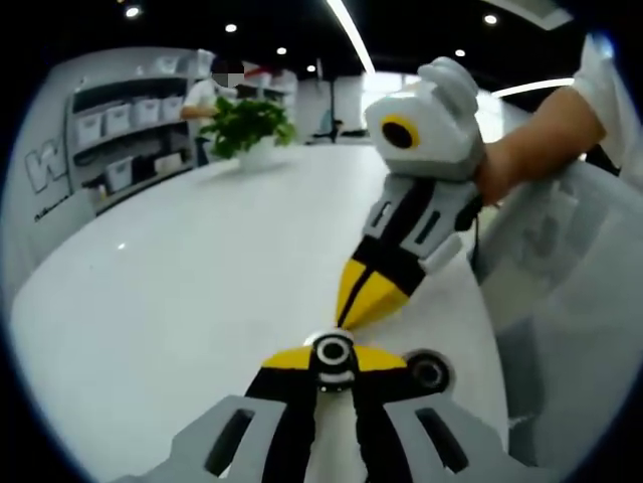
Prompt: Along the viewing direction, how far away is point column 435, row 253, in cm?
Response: 11.7

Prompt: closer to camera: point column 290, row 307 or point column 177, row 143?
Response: point column 290, row 307

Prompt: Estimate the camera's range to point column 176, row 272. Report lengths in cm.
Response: 21.7

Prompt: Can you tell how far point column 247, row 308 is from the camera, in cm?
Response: 17.7

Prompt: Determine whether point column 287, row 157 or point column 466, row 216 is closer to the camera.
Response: point column 466, row 216

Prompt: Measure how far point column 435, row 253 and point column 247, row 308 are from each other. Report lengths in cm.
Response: 15.8

